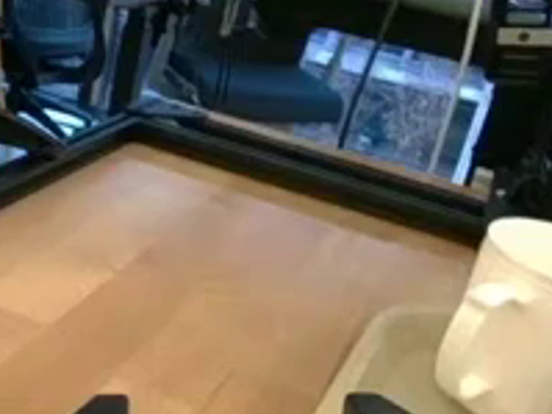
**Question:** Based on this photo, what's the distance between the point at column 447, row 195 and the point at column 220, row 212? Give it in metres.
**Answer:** 0.23

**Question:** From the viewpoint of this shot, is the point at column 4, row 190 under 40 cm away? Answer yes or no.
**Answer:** No

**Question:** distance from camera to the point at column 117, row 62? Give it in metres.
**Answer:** 2.71

